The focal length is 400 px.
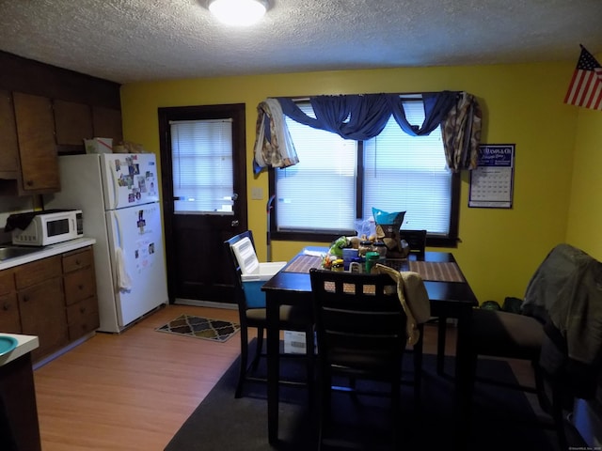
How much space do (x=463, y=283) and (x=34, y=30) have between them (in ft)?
9.47

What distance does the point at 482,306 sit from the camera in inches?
134

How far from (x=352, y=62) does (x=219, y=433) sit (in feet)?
9.23

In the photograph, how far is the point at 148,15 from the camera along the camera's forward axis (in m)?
2.17

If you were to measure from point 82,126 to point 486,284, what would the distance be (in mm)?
3837

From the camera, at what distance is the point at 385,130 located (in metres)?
3.50

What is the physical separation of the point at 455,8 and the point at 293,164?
1863 millimetres

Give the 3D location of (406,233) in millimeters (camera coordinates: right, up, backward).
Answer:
(757, -57, -2834)

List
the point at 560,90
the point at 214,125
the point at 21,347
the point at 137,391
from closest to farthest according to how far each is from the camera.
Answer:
the point at 21,347
the point at 137,391
the point at 560,90
the point at 214,125

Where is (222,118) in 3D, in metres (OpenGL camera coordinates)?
(-0.75, 1.02, -3.79)

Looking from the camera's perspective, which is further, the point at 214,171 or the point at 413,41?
the point at 214,171

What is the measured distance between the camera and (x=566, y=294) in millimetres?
1780

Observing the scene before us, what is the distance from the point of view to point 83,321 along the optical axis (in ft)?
10.7

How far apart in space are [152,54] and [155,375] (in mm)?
2320

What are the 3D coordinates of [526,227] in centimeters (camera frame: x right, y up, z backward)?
(191, -2, -335)

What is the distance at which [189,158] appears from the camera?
3938 millimetres

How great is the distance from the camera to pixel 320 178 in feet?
12.1

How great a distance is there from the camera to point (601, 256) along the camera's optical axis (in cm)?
269

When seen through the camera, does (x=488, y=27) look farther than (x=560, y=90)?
No

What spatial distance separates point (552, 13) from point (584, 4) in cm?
15

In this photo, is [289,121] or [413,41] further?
[289,121]

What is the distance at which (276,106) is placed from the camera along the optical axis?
140 inches

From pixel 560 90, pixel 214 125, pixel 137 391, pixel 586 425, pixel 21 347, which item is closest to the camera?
pixel 21 347
